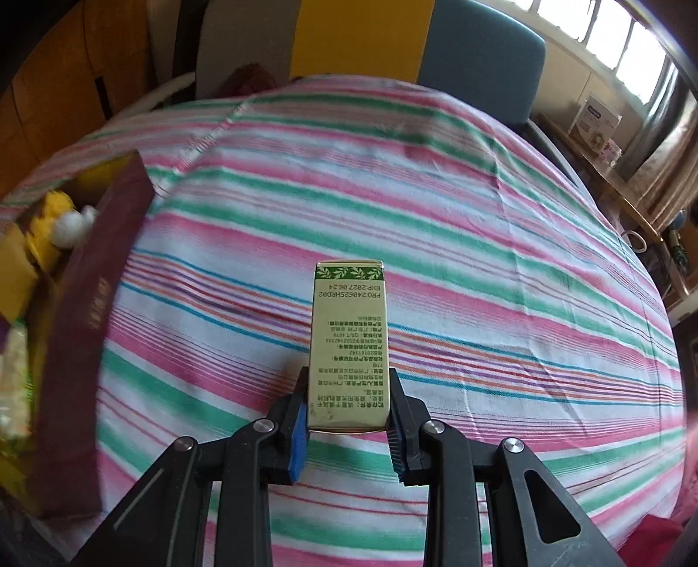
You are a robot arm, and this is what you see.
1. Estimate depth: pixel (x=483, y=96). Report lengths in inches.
Somewhere near 21.3 in.
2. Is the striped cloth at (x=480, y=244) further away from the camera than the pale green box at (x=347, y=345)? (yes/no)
yes
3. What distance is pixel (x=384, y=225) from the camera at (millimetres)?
It's about 210 mm away.
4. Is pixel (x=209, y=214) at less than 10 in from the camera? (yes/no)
yes
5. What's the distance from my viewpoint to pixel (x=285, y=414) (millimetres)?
Pixel (x=285, y=414) sits about 85 mm away.
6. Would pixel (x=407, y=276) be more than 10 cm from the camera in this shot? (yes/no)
yes
